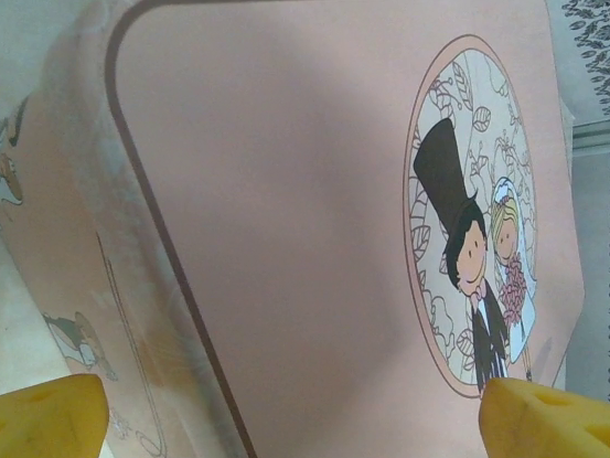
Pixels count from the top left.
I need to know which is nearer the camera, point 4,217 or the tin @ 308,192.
tin @ 308,192

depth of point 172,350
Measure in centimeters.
6.4

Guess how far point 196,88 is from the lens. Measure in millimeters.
65

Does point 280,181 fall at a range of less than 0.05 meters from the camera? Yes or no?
No.

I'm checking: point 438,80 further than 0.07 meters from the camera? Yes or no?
Yes.

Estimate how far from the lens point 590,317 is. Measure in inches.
25.2

